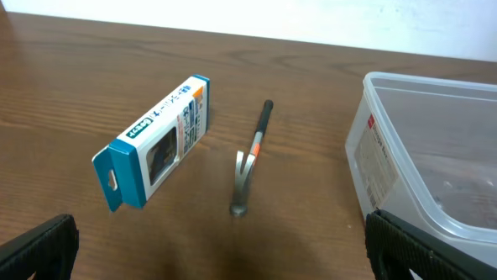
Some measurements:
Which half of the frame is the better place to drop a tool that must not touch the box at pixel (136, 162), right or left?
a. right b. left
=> a. right
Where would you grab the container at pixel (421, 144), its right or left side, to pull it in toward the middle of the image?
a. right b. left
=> b. left
